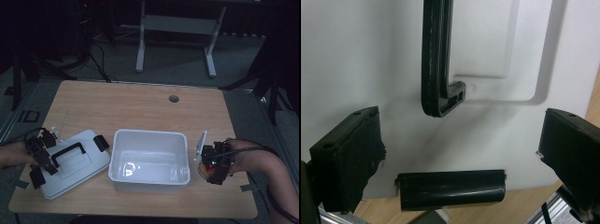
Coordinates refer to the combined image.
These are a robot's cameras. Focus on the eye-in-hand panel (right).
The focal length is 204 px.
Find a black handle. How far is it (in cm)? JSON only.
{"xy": [435, 61], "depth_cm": 6.9}
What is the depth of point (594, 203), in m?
0.069
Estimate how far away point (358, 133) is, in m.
0.076
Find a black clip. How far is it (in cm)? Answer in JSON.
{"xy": [452, 190], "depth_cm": 13.1}
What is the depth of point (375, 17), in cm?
10.4
